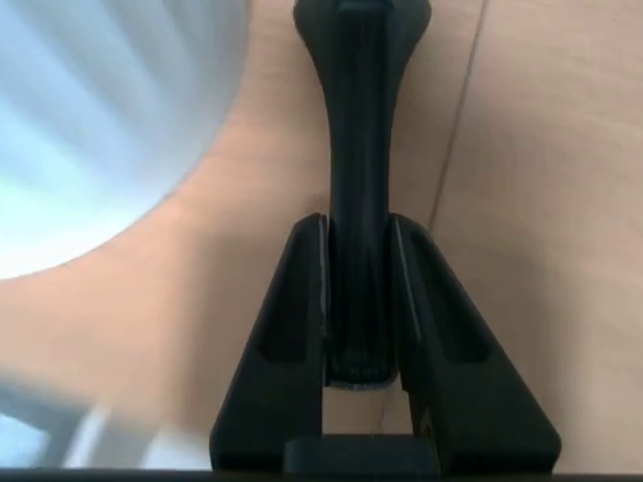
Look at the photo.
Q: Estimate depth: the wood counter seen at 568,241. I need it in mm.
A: 148 millimeters
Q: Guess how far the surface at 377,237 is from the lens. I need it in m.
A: 0.123 meters
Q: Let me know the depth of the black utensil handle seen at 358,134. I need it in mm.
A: 132 millimeters
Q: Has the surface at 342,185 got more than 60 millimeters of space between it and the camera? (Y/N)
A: Y
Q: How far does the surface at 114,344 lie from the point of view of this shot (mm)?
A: 139 millimeters
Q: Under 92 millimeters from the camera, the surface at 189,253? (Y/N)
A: N
